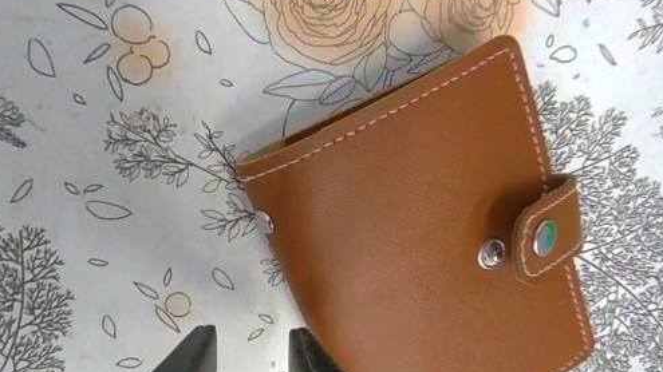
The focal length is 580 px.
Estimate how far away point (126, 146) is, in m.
0.143
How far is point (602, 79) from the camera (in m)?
0.170
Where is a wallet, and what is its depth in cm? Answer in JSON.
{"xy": [418, 213], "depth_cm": 14.7}
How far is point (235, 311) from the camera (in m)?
0.163
